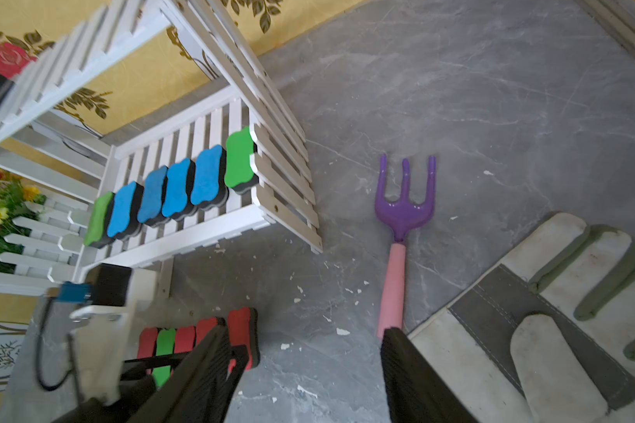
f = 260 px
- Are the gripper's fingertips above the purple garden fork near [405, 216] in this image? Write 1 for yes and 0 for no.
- 0.
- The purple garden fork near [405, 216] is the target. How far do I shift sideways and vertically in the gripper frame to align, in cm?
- 13.0 centimeters to the right; 8.7 centimeters down.
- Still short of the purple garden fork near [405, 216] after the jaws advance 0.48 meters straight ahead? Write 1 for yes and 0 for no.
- 0
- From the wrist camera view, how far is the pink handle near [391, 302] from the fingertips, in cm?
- Roughly 22.5 centimeters.
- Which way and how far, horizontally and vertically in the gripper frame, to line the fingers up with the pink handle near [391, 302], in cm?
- 9.9 centimeters to the right; 14.2 centimeters down.
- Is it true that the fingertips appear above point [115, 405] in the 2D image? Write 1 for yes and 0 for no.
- 1.
